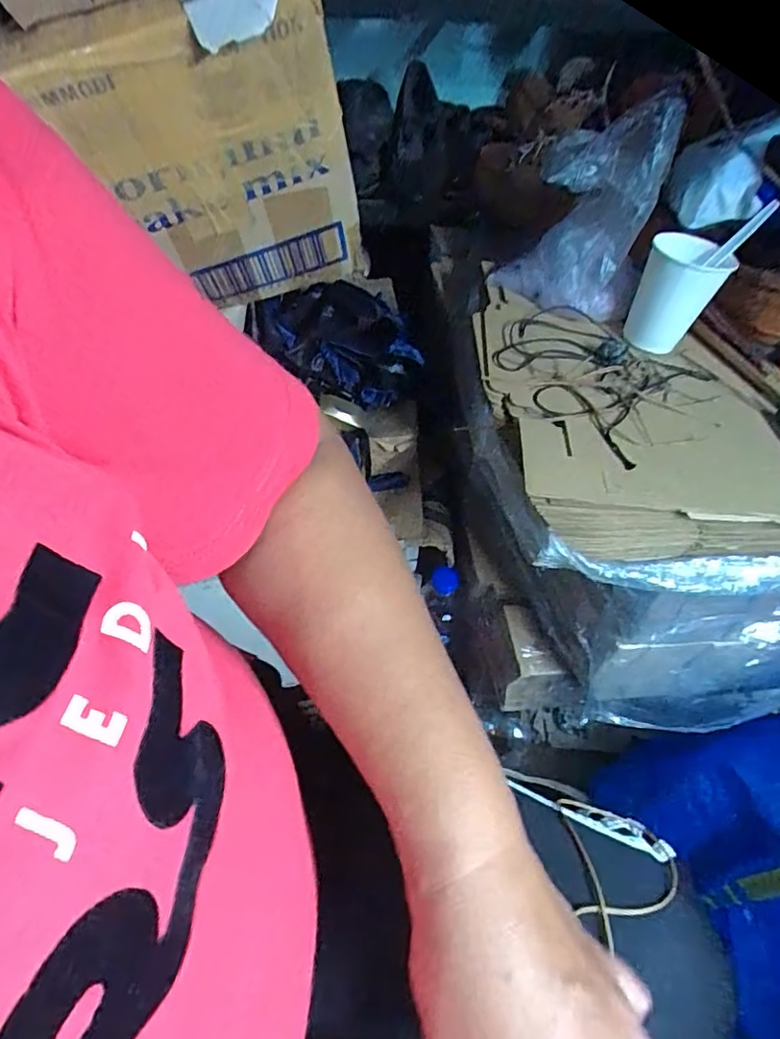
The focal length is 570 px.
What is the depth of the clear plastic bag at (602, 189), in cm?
53.5
